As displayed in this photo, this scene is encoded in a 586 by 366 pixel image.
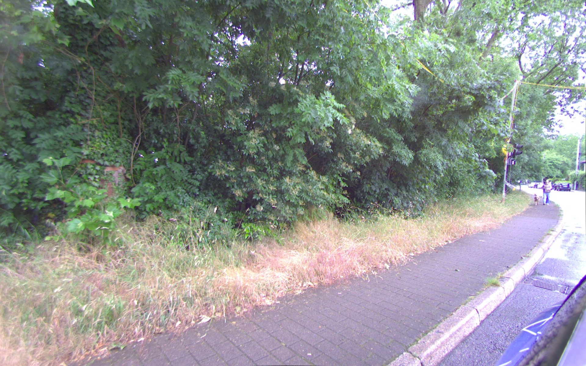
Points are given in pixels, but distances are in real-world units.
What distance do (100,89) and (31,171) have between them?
4.08ft

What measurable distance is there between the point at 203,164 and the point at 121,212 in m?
1.36

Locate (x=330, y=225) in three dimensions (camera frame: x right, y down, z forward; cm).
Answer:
(92, 99, 676)

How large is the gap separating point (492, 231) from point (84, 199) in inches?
359

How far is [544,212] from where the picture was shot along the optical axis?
43.7ft

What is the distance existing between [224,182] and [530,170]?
26739mm

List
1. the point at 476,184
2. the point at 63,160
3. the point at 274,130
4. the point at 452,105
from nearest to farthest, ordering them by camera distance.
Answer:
the point at 63,160
the point at 274,130
the point at 452,105
the point at 476,184

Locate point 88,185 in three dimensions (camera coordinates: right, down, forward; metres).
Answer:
(-2.45, 0.07, 3.70)

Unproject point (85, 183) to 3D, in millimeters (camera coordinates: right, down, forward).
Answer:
(-2470, 42, 3684)

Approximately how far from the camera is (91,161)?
386 centimetres

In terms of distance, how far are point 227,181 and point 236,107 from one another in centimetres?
112

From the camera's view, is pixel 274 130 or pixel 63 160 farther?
pixel 274 130

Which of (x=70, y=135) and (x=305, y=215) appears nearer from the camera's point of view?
(x=70, y=135)

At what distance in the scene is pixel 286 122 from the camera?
4.46 meters

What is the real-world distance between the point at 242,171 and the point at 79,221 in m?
2.18

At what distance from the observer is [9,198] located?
3.20 meters

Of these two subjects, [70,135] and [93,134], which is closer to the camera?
[70,135]

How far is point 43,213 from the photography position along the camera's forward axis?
3665 mm

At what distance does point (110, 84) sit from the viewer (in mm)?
4005

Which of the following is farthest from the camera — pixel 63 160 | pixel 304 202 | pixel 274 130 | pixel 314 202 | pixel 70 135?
pixel 314 202

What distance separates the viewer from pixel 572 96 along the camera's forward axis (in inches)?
813

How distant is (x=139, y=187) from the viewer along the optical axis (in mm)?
4129

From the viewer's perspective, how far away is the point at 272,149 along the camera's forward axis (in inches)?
193
